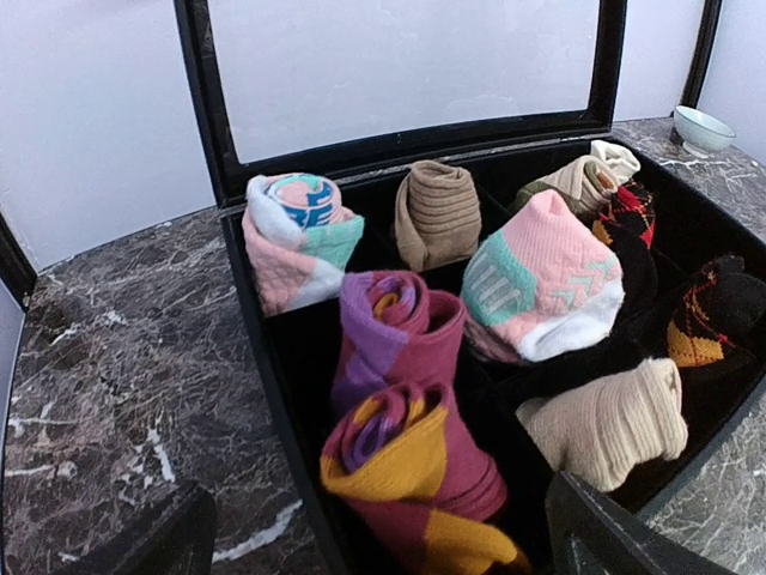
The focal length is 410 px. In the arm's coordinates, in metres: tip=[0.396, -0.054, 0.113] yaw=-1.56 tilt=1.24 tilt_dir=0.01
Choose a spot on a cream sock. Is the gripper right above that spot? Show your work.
Cream sock: pixel (618, 422)
Going straight down, the gripper lands at: (383, 541)
Error right in the image ≈ 0.086 m
Error up in the image ≈ 0.029 m
Image right, in the arm's axes = (cos(yaw), sin(yaw)) = (cos(-1.56), sin(-1.56)) = (0.011, -1.000)
Image up, in the arm's axes = (-sin(yaw), cos(yaw)) = (1.000, 0.011)
Move = error right · image right + error up · image up = 0.086 · (0.011, -1.000) + 0.029 · (1.000, 0.011) = (0.030, -0.086) m
Target = tip + move = (0.396, -0.054) + (0.030, -0.086) = (0.426, -0.140) m
Length of the move = √(0.030² + (-0.086)²) = 0.091 m
Lined up (within 0.02 m)? 0.091 ≥ 0.02, so no
